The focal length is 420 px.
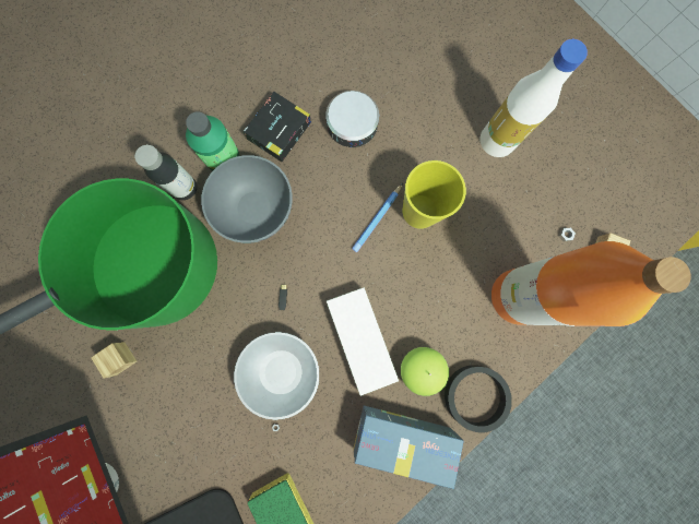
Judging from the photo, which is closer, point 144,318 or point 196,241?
point 196,241

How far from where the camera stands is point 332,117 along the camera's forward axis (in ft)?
2.167

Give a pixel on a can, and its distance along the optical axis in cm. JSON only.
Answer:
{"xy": [352, 118], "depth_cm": 66.1}

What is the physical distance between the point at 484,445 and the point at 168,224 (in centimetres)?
133.1

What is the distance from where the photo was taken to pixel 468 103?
27.78 inches

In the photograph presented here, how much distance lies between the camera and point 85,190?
21.94 inches

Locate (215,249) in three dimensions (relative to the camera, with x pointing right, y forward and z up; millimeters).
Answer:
(-210, 658, 20)

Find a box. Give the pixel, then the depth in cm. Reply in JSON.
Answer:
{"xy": [277, 126], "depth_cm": 66.3}

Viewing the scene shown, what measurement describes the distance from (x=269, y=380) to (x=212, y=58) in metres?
0.541

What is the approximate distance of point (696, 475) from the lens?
58.45 inches

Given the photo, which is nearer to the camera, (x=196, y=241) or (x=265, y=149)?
(x=196, y=241)

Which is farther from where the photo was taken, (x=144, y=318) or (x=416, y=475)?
(x=144, y=318)

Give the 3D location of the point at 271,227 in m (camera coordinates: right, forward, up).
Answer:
(-0.122, 0.655, 0.054)

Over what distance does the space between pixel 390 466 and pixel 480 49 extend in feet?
2.229

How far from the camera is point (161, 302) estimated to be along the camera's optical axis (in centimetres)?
64.6

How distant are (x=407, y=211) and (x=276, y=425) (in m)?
0.370

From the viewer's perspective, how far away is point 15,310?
1.721 ft

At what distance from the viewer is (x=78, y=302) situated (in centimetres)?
57.8

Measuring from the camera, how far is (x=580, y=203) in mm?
684
